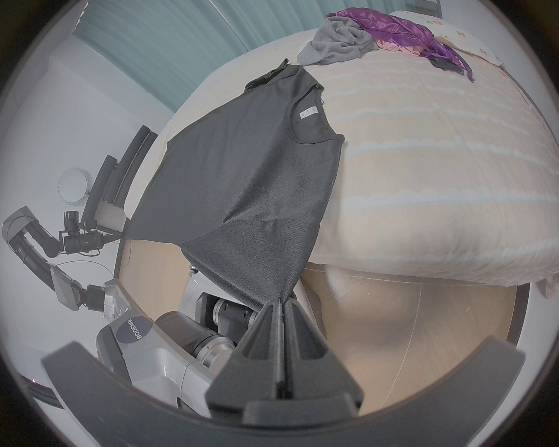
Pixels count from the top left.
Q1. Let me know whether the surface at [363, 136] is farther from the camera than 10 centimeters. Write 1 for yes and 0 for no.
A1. 1

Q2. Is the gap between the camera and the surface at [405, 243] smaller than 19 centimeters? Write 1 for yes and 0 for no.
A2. 1

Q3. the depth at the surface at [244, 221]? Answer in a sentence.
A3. The surface at [244, 221] has a depth from the camera of 19.1 centimeters.

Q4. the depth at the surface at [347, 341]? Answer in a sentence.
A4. The surface at [347, 341] is at a depth of 41.6 centimeters.

